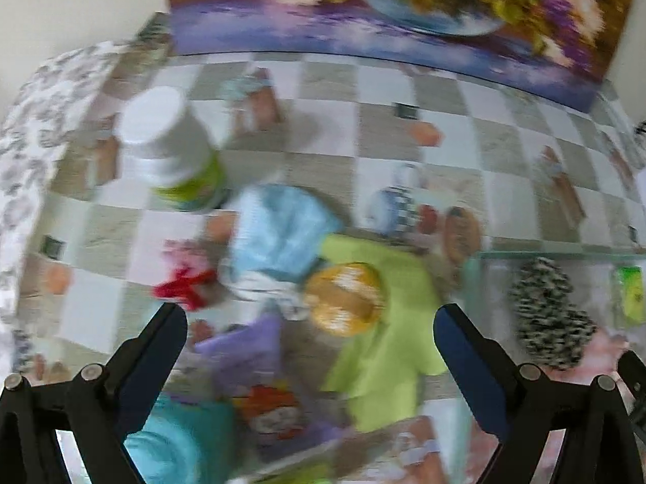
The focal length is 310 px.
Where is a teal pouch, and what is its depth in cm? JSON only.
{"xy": [182, 455], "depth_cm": 11.0}
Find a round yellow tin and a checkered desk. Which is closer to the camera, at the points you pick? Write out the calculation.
Round yellow tin: at (343, 293), depth ≈ 21.1 cm
Checkered desk: at (487, 134), depth ≈ 28.6 cm
Depths: 21.1 < 28.6
Answer: round yellow tin
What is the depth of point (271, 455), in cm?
17.6
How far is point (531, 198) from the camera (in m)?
0.26
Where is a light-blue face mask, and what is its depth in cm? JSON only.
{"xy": [281, 234], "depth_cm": 22.8}
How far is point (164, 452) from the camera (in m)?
0.11
